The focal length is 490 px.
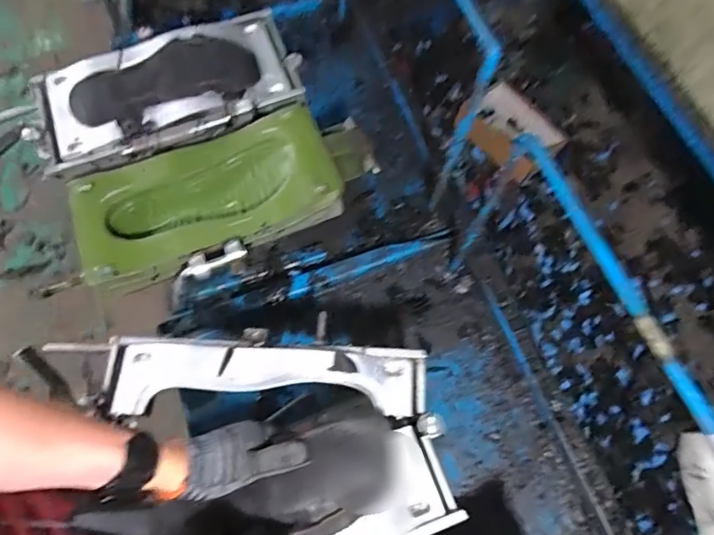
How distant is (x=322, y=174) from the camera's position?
0.716m

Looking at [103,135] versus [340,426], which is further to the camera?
[103,135]

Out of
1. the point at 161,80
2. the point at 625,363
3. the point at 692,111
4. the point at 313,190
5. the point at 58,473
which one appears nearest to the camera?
the point at 58,473

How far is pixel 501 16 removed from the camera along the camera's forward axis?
2089mm

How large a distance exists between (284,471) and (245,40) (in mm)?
682

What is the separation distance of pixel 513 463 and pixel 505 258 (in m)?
0.992

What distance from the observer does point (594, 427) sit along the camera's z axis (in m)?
1.441

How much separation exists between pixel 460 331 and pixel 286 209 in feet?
1.097

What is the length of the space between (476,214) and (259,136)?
1.063 meters

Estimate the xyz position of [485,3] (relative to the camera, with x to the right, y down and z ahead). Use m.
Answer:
(0.550, -1.132, 2.120)

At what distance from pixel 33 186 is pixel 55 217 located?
0.448 ft

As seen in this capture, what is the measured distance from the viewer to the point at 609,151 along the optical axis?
1801 mm

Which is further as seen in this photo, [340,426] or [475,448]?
[475,448]

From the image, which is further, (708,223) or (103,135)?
(708,223)

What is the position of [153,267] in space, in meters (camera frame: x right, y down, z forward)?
(-0.284, 0.000, 0.692)

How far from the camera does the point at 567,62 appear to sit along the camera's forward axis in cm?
193.5

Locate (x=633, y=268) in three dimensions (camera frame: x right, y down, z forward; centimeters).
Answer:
(94.0, 0.4, 168.3)

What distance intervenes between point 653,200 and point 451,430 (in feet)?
4.688

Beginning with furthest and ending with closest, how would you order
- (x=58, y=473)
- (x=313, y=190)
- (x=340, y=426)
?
(x=313, y=190) → (x=340, y=426) → (x=58, y=473)

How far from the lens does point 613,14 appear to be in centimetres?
124.9

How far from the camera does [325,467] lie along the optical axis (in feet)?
1.778

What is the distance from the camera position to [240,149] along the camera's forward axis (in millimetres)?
754

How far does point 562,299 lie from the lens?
5.198 feet
